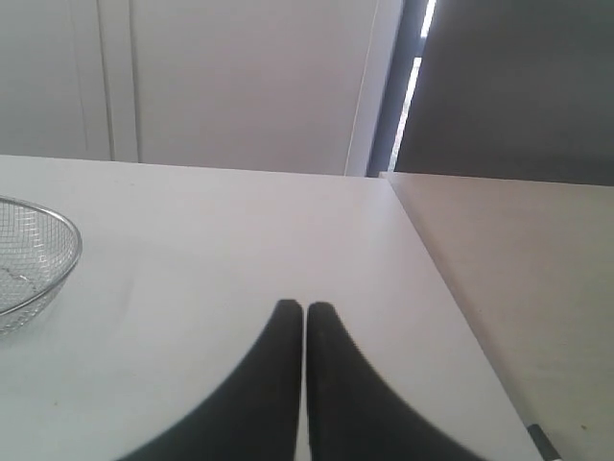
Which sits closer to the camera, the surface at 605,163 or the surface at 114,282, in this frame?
The surface at 114,282.

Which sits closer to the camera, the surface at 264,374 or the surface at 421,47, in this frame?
The surface at 264,374.

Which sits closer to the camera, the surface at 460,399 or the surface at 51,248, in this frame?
The surface at 460,399.

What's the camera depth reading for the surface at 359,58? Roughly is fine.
96 cm.

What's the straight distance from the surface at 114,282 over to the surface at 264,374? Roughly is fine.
51 cm.

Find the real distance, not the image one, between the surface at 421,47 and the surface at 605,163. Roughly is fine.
49 cm.

